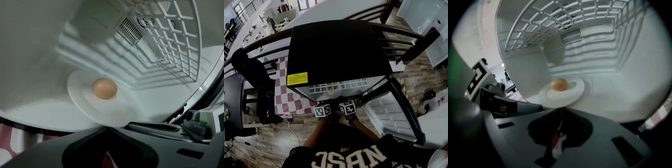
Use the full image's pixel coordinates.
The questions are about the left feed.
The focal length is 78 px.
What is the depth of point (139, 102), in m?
0.312
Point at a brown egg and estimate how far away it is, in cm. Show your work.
Location: (104, 88)
Opposite edges: (91, 88), (117, 88)
Apparent size = 117 - 91 = 26 px
Real size: about 4.8 cm
Distance = focal length * real size / apparent size = 78 * 4.8 / 26 = 14.4 cm
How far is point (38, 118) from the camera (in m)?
0.071
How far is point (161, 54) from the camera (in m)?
0.252
